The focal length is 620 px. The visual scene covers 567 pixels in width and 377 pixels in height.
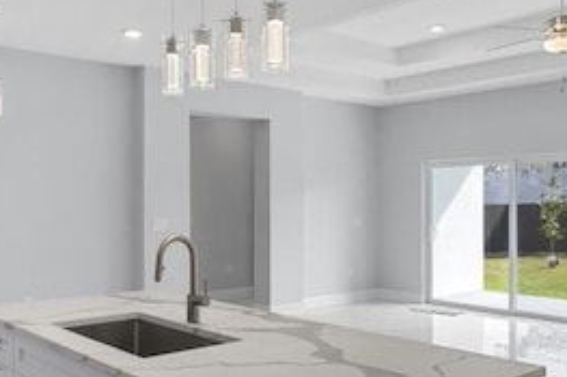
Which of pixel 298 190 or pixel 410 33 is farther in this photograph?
pixel 298 190

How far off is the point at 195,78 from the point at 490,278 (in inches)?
250

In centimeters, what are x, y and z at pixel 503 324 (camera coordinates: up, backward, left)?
(-150, -694, -239)

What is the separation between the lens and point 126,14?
455 centimetres

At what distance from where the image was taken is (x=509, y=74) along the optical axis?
6.72 meters

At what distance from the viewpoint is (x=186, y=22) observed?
4.84 metres

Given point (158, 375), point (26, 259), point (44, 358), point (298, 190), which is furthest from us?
point (298, 190)

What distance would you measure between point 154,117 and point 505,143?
412 cm

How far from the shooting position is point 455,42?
6493 mm

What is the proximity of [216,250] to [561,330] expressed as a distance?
427 centimetres

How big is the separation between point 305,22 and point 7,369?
11.4ft

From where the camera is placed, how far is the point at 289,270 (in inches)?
300

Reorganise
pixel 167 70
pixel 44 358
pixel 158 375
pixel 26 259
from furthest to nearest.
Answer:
pixel 26 259
pixel 167 70
pixel 44 358
pixel 158 375

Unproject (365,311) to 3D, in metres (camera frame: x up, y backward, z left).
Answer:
(-1.52, -7.67, -0.99)

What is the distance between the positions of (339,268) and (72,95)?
13.8 ft

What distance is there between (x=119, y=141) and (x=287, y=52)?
14.0 feet

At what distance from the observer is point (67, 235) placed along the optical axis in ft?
18.9

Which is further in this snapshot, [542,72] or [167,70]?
[542,72]

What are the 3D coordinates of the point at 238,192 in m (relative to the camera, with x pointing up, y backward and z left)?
(-0.07, -8.75, 0.66)

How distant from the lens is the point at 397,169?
8603 millimetres

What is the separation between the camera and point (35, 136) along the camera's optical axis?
5.55 m

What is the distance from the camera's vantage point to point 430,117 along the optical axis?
8.22 m

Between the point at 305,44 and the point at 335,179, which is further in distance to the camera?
the point at 335,179
